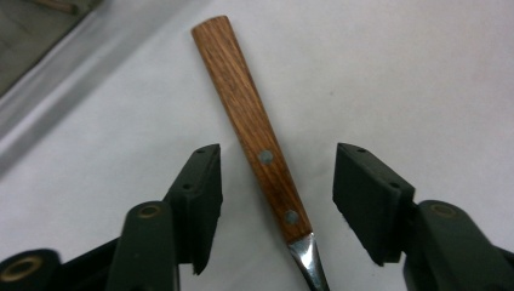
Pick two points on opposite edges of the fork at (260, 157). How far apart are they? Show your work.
Actual size: about 1.3 cm
Edges: (250, 162), (280, 149)
Size in pixels = sqrt((280 - 250)^2 + (162 - 149)^2) = 33 px
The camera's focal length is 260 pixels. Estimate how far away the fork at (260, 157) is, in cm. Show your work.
Distance = focal length * actual size / size in pixels = 260 * 1.3 / 33 = 10.2 cm
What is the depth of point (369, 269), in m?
0.12
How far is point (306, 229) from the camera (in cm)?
10.9
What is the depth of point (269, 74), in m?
0.12
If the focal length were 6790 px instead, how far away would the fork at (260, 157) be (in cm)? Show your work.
Distance = focal length * actual size / size in pixels = 6790 * 1.3 / 33 = 267.5 cm
